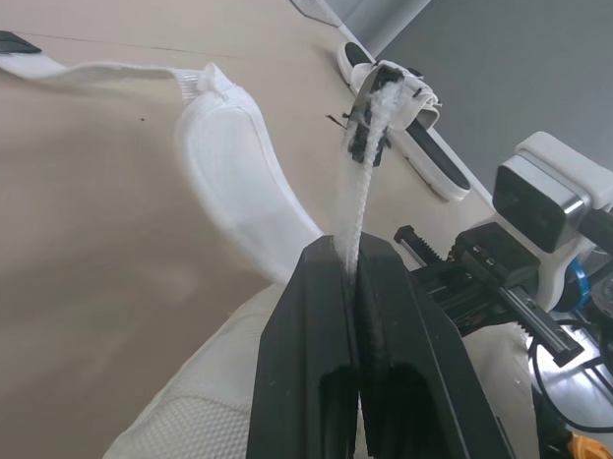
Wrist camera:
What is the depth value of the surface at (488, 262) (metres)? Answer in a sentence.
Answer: Looking through the camera, the surface at (488, 262) is about 0.195 metres away.
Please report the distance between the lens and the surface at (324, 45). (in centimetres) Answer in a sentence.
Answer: Looking through the camera, the surface at (324, 45) is about 58.2 centimetres away.
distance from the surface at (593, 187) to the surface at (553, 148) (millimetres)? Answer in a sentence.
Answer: The segment joining the surface at (593, 187) and the surface at (553, 148) has a length of 24 millimetres.
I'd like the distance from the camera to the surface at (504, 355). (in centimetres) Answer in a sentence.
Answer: The surface at (504, 355) is at a depth of 34.5 centimetres.
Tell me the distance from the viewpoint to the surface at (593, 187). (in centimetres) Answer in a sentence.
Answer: The estimated depth of the surface at (593, 187) from the camera is 15.9 centimetres.
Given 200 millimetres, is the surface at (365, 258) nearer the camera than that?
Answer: Yes.
